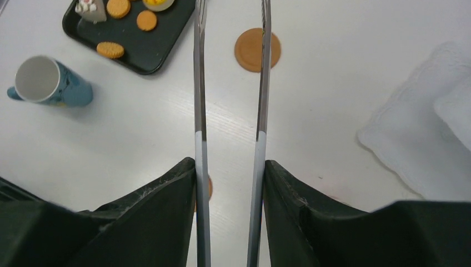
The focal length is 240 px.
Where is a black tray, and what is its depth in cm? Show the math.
Position in the image: (148, 45)
Edges: (70, 37), (178, 37)
Apparent size = 178 - 70 = 108 px
True size ≈ 22.8 cm
Depth = focal length * true size / apparent size = 240 * 22.8 / 108 = 50.7 cm
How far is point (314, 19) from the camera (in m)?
0.469
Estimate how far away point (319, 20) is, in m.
0.468
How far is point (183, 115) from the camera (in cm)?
47.1
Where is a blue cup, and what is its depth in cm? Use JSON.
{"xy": [44, 73], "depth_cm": 43.1}
